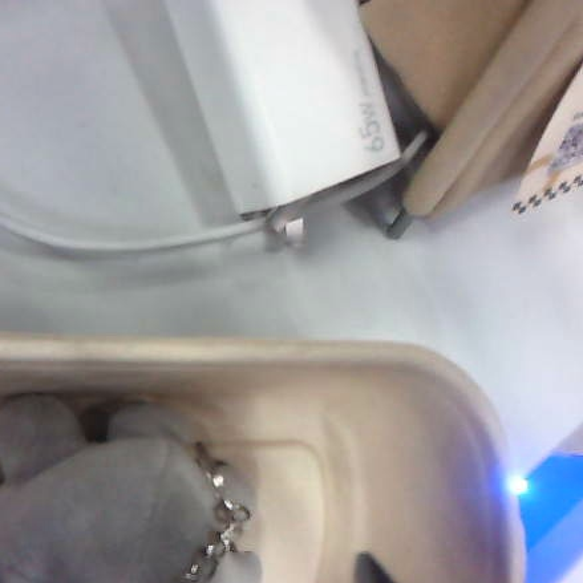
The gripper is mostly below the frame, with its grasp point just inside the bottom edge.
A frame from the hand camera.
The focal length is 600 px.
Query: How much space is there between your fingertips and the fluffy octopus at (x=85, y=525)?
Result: 3.0 centimeters
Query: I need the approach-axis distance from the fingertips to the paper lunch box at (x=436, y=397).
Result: 6.3 centimeters
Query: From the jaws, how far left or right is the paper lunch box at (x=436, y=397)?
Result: Right 6.1 centimeters
